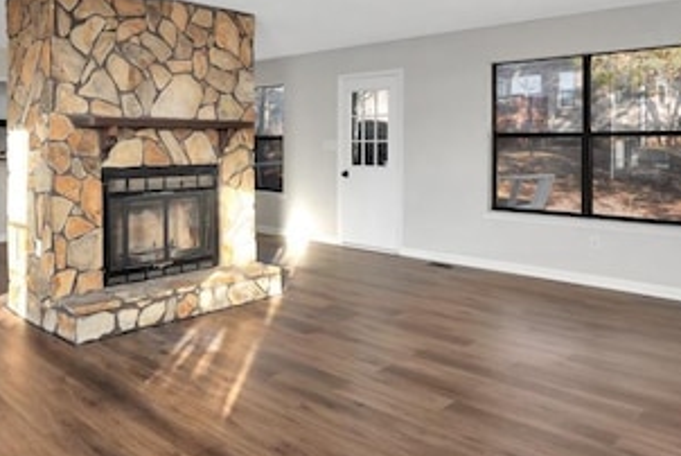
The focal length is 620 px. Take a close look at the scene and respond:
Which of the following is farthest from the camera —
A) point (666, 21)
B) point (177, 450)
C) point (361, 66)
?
point (361, 66)

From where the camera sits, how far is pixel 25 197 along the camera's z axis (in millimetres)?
4110

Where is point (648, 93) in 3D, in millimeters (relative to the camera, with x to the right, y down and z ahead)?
(2507, -1139, 5248)

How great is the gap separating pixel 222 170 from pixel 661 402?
129 inches

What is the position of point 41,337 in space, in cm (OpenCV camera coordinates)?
(-192, 68, 387)

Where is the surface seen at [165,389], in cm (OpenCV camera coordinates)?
(-90, 79, 316)

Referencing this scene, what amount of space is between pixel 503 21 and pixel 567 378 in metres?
3.41

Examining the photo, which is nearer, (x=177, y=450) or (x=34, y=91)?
(x=177, y=450)

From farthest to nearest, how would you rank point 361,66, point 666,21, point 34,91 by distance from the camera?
1. point 361,66
2. point 666,21
3. point 34,91

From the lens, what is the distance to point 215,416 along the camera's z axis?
2.89 m

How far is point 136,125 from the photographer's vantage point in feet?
13.7

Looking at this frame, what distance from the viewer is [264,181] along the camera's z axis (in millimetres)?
8335

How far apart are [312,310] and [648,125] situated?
3165 millimetres

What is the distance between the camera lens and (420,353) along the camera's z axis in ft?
12.6

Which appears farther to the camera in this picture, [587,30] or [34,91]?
[587,30]

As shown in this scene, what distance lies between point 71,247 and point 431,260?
3709 mm

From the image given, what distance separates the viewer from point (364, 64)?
6.89 m

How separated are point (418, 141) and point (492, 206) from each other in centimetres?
102

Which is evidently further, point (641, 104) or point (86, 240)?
point (641, 104)

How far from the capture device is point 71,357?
11.6 ft

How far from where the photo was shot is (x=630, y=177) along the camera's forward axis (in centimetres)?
543

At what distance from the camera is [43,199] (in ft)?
12.9

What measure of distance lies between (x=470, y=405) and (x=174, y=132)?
2.83 meters
